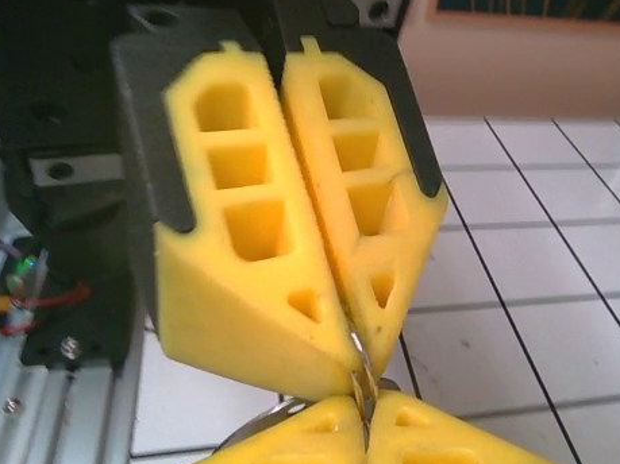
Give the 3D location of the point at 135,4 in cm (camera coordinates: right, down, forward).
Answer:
(-3.4, -4.5, 10.7)

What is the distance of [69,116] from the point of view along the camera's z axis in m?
0.123

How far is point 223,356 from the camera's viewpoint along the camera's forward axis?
0.309 ft

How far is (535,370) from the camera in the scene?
410 mm

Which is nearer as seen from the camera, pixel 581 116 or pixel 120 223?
pixel 120 223

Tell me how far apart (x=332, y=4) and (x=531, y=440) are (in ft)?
1.167

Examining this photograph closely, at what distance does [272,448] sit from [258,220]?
3.6 cm

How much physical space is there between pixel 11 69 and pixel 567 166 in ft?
2.088

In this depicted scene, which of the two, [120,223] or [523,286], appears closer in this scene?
[120,223]

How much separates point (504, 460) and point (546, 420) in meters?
0.364

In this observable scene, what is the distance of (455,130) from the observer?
2.181 feet

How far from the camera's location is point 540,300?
0.464 meters

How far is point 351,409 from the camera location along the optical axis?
0.083m

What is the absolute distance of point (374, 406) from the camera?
0.083 meters

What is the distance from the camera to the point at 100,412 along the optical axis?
1.212ft

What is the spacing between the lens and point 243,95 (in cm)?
9.7

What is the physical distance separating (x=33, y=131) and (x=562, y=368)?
16.26 inches

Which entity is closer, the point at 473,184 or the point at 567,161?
the point at 473,184

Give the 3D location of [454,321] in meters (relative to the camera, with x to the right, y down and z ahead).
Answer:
(0.122, 0.076, 0.442)

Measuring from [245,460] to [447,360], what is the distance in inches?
14.49

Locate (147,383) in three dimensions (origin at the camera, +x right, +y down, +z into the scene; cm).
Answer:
(-11.3, 10.7, 38.6)

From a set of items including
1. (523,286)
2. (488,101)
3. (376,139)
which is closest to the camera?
(376,139)

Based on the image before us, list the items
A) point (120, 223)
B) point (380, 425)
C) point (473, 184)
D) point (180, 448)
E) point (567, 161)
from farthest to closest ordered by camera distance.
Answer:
1. point (567, 161)
2. point (473, 184)
3. point (120, 223)
4. point (180, 448)
5. point (380, 425)
